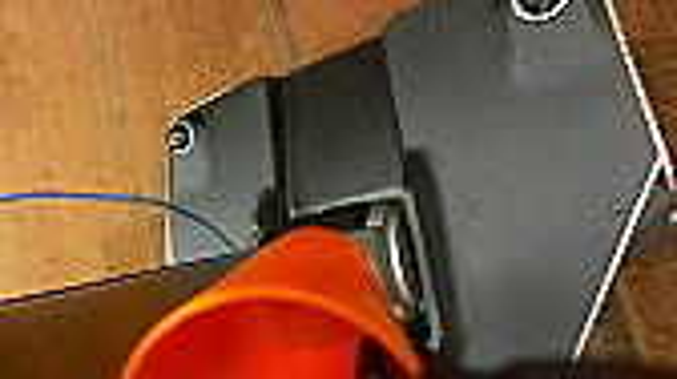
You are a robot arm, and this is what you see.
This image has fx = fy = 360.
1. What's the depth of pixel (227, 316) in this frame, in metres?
approximately 0.141 metres
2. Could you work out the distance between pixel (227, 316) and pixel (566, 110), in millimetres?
approximately 386 millimetres
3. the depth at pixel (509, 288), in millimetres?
approximately 349 millimetres
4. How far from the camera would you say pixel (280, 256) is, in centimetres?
approximately 12.9 centimetres
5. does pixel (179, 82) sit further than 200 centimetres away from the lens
no
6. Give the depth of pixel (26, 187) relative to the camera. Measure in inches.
approximately 47.1 inches
